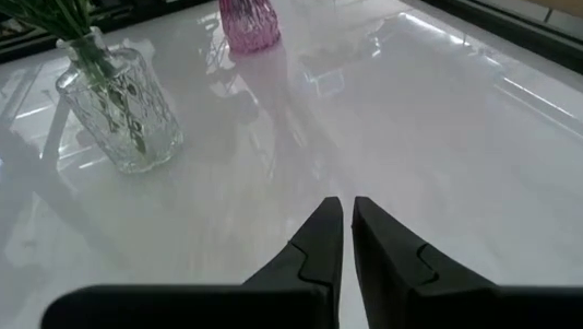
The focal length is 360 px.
Operator: Let me know the depth of the surface at <371, 4>.
Robot: 46.6 cm
Operator: how about the surface at <21, 236>, is it farther than 10 cm from the camera
Robot: yes
Operator: What distance is the surface at <430, 255> from the camera at?
Robot: 6.8 cm
Operator: How far back from the lens is the surface at <214, 254>?
Robot: 22.5 cm
